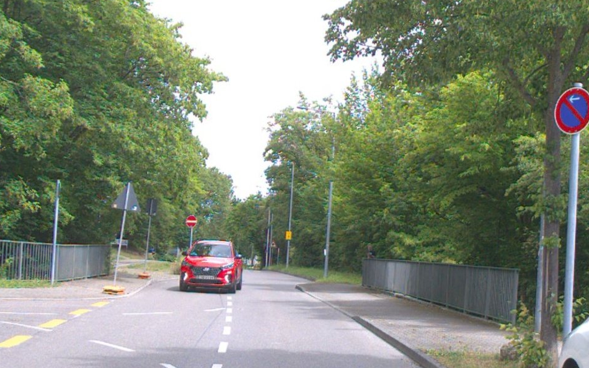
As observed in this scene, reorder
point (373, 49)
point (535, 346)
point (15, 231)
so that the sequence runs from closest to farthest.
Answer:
point (535, 346), point (373, 49), point (15, 231)

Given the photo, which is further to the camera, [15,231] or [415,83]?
[15,231]

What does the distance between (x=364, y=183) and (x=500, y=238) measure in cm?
940

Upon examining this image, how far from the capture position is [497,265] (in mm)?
24813

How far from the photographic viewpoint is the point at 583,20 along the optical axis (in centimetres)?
1130

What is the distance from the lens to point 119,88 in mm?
33831

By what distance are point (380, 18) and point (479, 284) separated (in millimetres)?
11729

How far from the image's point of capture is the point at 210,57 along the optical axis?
3557cm

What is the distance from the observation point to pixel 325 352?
48.7 ft

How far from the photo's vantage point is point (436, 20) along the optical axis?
13.9 m

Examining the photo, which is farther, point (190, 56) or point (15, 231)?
point (190, 56)

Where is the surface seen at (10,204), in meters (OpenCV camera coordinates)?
(-8.04, 0.55, 28.68)

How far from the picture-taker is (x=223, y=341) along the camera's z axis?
16.1m

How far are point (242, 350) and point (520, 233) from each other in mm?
11414

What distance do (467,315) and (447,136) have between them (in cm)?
398

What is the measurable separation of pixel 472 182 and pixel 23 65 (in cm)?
1509

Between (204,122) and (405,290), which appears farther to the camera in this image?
(204,122)

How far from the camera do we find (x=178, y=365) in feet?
42.0

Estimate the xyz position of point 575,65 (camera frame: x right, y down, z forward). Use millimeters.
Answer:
(3346, -1341, 11917)

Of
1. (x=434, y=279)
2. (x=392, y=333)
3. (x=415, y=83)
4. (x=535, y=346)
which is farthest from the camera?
(x=434, y=279)

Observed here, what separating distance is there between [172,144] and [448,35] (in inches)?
908

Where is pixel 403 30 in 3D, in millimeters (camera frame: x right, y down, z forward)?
(1466, -1960, 13501)

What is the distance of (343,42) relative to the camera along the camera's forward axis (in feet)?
42.7
